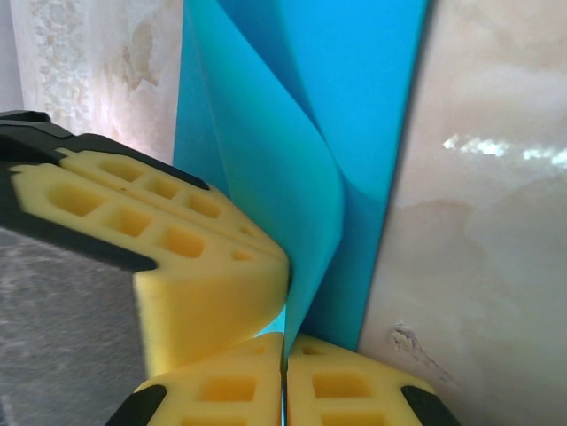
Please tell me the depth of the paper plane at pixel column 301, row 133 as seen from the camera. Use cm. Answer: I'd estimate 8.2 centimeters.
Please tell me the depth of the desk at pixel column 478, row 177 as seen from the camera. Use cm. Answer: I'd estimate 5.6 centimeters.
Please tell me the depth of the spot at pixel column 277, row 73 as seen from the camera. Use cm. Answer: I'd estimate 8.7 centimeters.
